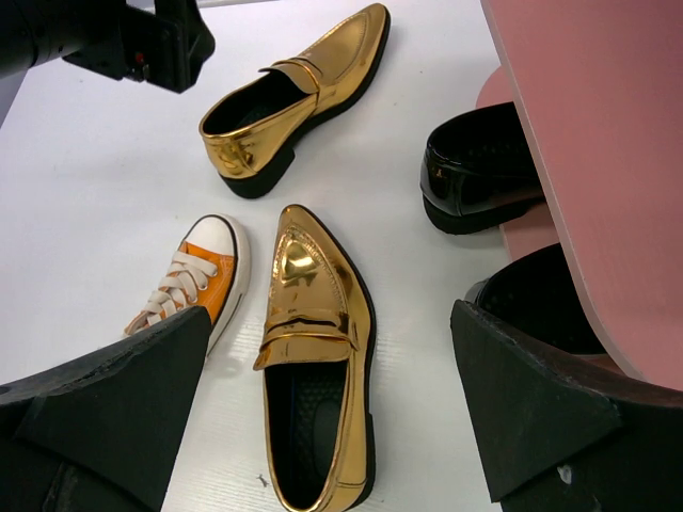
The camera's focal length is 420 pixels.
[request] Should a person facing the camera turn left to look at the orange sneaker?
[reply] no
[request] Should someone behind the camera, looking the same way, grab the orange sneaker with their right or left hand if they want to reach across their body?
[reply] right
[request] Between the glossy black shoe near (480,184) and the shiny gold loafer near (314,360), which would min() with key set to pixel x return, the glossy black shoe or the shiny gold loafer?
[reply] the shiny gold loafer
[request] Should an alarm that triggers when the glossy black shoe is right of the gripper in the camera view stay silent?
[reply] no
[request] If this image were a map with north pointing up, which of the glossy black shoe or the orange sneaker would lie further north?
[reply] the glossy black shoe
